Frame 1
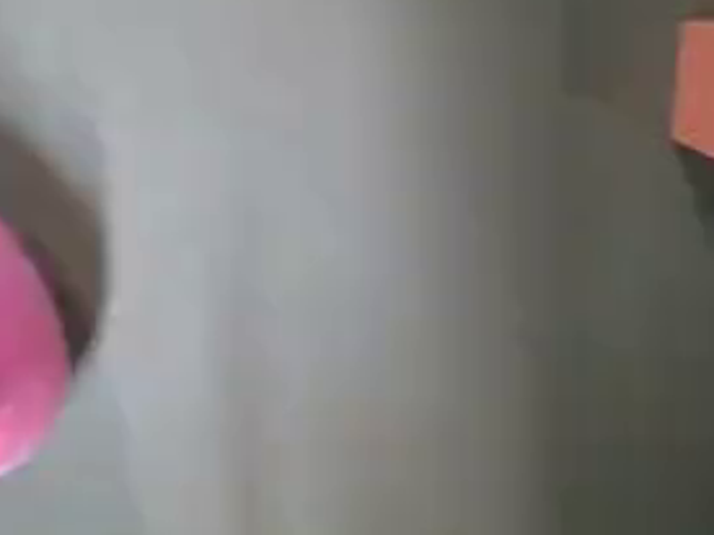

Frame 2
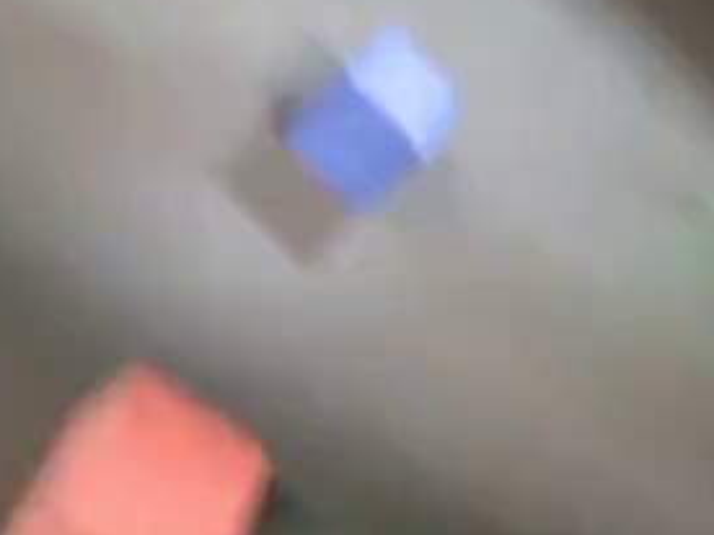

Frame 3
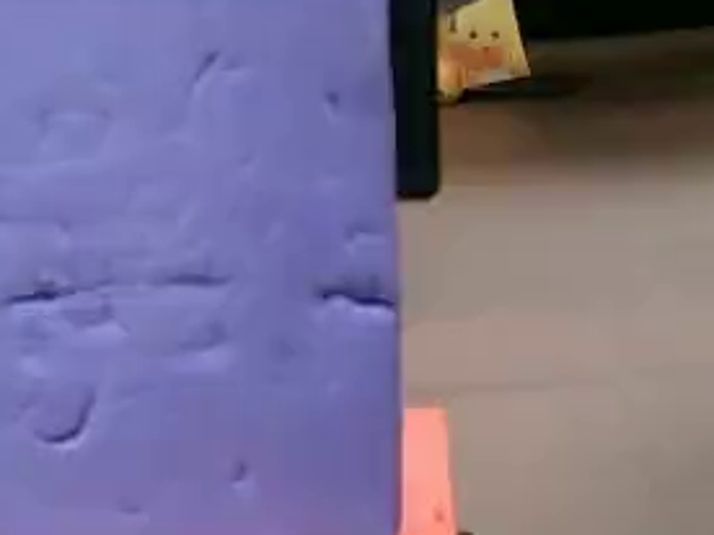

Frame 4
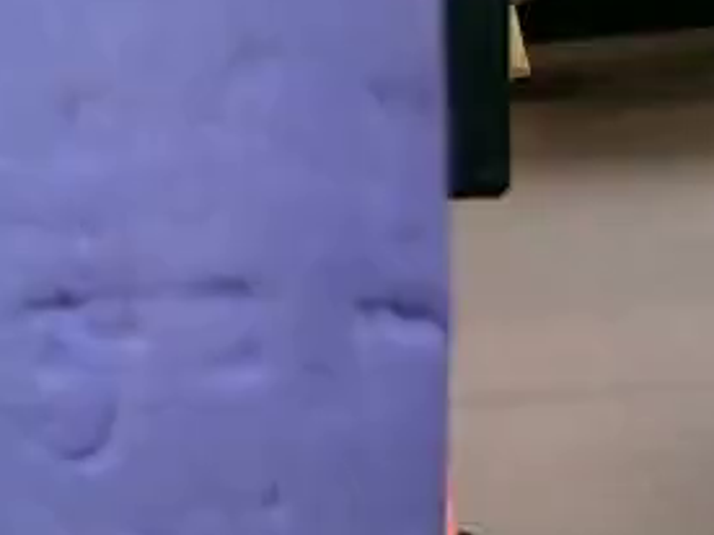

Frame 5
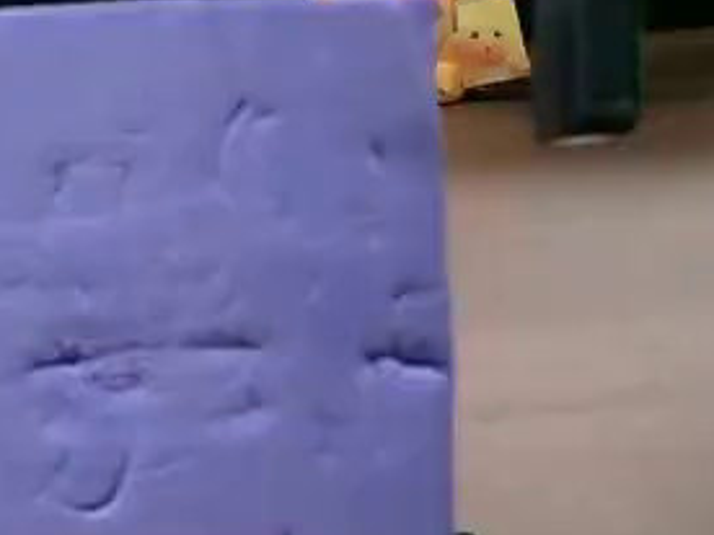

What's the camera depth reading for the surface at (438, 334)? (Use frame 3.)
345 millimeters
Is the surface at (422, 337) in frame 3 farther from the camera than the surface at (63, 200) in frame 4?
yes
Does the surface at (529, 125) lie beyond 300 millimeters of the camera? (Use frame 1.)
yes
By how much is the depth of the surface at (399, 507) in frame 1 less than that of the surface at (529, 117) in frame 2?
107 millimeters
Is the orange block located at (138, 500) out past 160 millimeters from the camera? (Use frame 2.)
yes
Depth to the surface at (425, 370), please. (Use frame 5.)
96 millimeters
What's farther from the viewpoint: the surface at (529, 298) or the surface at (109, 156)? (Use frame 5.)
the surface at (529, 298)
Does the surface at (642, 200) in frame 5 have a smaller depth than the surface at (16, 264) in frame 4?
no
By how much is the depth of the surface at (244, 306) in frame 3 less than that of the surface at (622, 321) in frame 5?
249 millimeters
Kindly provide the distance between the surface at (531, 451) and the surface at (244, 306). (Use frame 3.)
181 millimeters
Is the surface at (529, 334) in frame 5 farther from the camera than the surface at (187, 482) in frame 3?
yes
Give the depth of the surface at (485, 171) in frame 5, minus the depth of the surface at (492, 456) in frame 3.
331 millimeters
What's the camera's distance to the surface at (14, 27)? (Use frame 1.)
493 millimeters
